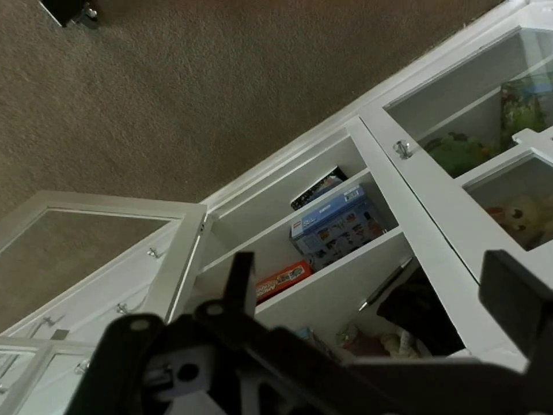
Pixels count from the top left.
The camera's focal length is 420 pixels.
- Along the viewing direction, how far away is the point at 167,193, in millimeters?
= 1382
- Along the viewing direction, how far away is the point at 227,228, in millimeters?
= 1293
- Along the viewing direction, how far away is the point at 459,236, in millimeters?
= 531
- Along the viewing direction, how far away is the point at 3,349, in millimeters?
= 727
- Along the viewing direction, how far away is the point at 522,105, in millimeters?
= 781
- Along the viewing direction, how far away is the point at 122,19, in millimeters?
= 1126
